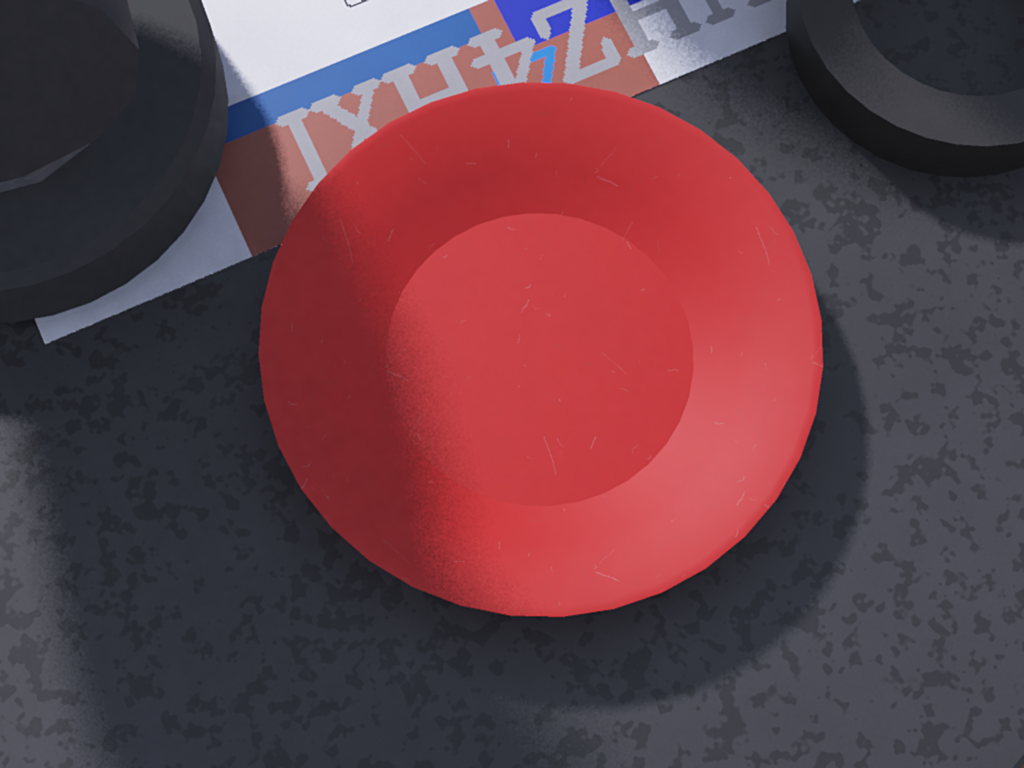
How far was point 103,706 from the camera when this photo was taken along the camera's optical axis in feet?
1.71

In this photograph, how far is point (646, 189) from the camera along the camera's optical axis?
1.837 feet

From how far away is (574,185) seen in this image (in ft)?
1.85

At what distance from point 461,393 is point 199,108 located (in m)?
0.12

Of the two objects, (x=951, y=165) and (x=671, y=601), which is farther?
(x=951, y=165)

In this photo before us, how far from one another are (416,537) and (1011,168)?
0.748ft

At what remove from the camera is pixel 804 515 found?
1.775 ft

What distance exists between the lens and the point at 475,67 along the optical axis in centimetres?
58.4

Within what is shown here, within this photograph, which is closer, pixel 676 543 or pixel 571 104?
pixel 676 543

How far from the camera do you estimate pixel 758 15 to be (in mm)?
591

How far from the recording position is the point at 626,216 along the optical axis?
1.845 feet

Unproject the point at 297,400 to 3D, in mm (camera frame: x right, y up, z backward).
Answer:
(-64, -5, -530)

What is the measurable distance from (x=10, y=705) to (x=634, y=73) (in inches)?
11.01

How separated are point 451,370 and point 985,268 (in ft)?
0.57

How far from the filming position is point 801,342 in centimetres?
53.6

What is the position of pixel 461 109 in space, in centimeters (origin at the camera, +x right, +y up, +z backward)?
(-1.6, 8.6, -55.7)
